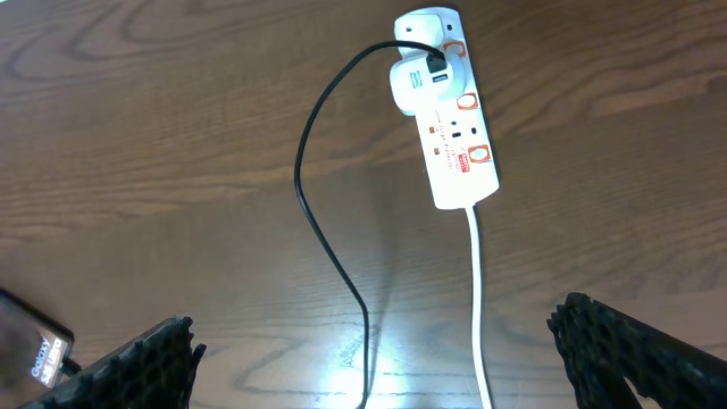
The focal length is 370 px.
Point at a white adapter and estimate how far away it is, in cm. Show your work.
Location: (435, 92)
Opposite edges: (416, 115), (479, 99)
Apparent size = sqrt((479 - 416)**2 + (115 - 99)**2) = 65 px
Actual size ~ 6.5 cm
Depth = focal length * actual size / apparent size = 370 * 6.5 / 65 = 37.0 cm
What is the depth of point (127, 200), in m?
0.480
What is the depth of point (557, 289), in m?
0.369
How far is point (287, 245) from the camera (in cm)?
43.1
